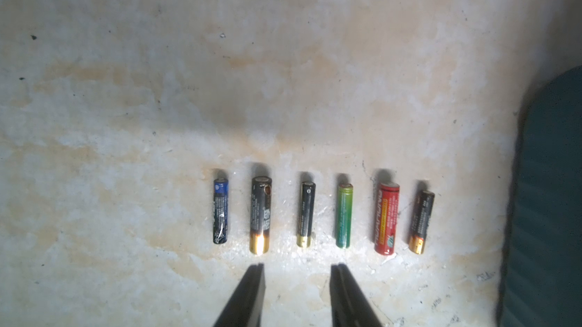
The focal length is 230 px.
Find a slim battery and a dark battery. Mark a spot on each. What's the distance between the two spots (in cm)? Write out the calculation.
Slim battery: pixel (308, 186), depth ≈ 15.9 cm
Dark battery: pixel (261, 183), depth ≈ 15.4 cm
Offset in the image plane ≈ 3.1 cm
Depth offset = 15.9 − 15.4 = 0.5 cm
Distance = √(offset in the image plane² + depth offset²) = √(3.1² + 0.5²) = 3.1 cm
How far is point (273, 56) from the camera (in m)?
0.156
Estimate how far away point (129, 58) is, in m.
0.152
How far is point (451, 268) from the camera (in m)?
0.183
